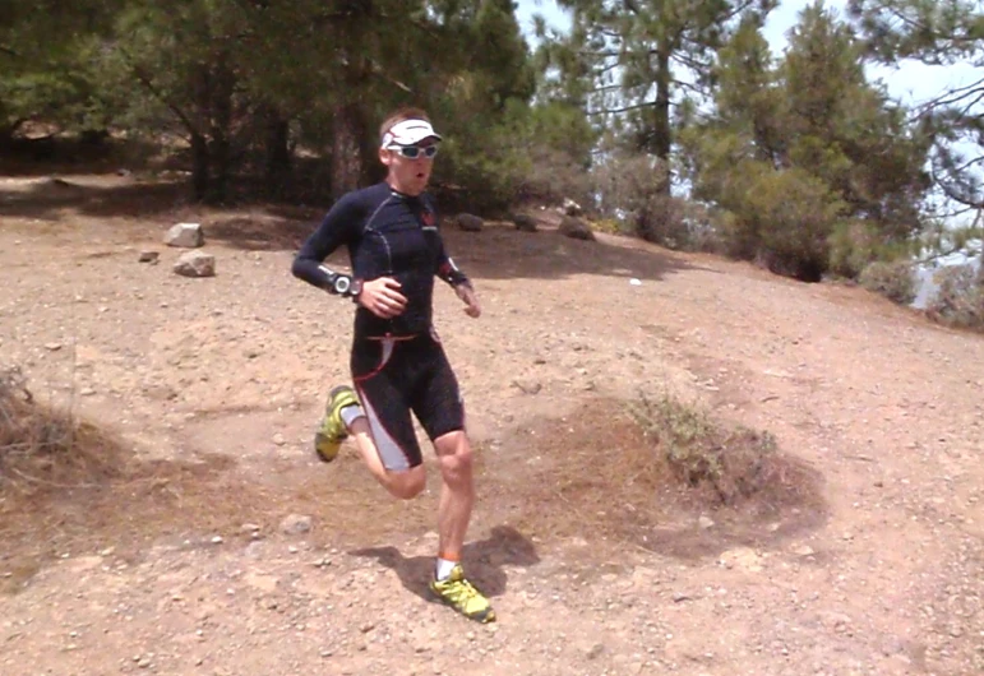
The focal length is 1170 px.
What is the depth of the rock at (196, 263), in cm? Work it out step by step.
Edge pixels: (173, 266), (215, 265)
True size ≈ 31.5 cm
Size in pixels = √((215 - 173)² + (266 - 265)²) = 42 px
Depth = focal length · true size / size in pixels = 1170 · 31.5 / 42 = 877.5 cm
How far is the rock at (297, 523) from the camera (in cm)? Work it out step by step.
Edge pixels: (279, 524), (312, 526)
True size ≈ 12.8 cm
Size in pixels = √((312 - 279)² + (526 - 524)²) = 33 px
Depth = focal length · true size / size in pixels = 1170 · 12.8 / 33 = 453.8 cm
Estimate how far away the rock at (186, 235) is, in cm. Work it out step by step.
Edge pixels: (163, 237), (204, 237)
True size ≈ 35.4 cm
Size in pixels = 204 - 163 = 41 px
Depth = focal length · true size / size in pixels = 1170 · 35.4 / 41 = 1010.2 cm
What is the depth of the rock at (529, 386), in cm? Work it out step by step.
Edge pixels: (511, 384), (542, 387)
True size ≈ 16.7 cm
Size in pixels = √((542 - 511)² + (387 - 384)²) = 31 px
Depth = focal length · true size / size in pixels = 1170 · 16.7 / 31 = 630.3 cm
